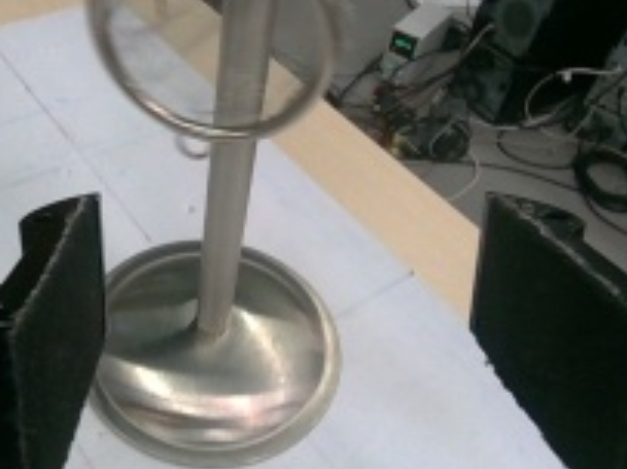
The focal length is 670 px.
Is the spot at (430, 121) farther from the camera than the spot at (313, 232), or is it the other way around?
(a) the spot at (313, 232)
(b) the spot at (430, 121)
b
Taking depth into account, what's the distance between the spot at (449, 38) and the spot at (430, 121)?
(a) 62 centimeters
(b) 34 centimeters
b
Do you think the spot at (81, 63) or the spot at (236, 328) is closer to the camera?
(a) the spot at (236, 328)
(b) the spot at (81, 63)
a
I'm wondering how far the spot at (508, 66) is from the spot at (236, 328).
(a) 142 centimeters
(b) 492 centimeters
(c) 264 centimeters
a
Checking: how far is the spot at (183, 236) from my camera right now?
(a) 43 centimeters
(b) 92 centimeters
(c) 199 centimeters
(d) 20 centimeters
a
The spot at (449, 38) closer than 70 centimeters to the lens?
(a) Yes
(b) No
b
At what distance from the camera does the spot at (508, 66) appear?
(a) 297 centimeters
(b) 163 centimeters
b
